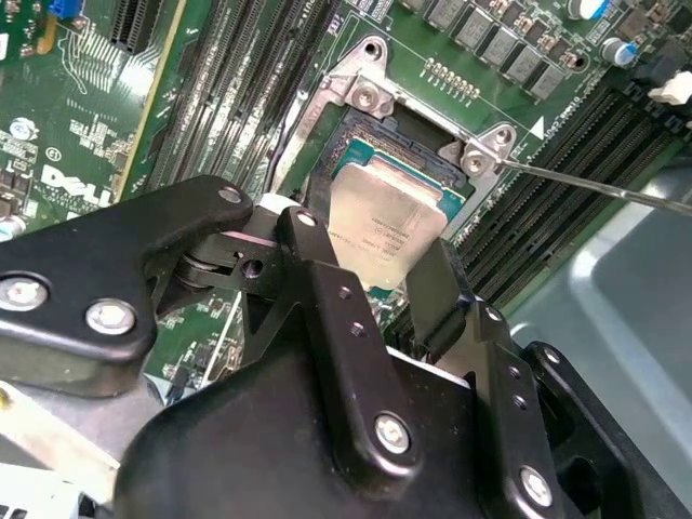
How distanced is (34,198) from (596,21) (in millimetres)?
209

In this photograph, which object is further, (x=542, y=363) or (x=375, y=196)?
(x=375, y=196)

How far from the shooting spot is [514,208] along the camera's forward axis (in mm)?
167

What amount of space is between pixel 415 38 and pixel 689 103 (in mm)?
88

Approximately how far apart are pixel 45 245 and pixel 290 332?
0.04 meters

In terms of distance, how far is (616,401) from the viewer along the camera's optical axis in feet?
0.47

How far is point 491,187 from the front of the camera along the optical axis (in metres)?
0.16

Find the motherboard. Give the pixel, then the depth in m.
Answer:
(85, 130), 0.150 m

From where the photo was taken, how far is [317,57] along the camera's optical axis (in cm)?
13.8

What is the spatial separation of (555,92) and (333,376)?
131mm

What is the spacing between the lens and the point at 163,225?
0.08 metres

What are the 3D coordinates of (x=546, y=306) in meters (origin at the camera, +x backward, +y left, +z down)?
(-0.188, -0.089, 0.022)

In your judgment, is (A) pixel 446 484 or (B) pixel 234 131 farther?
(B) pixel 234 131

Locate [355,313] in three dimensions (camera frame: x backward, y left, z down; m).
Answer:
(-0.082, -0.002, 0.011)

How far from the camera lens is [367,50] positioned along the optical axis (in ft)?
0.46

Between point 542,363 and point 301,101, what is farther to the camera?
point 301,101

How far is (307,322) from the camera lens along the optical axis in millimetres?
81

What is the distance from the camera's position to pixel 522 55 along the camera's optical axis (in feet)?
0.44
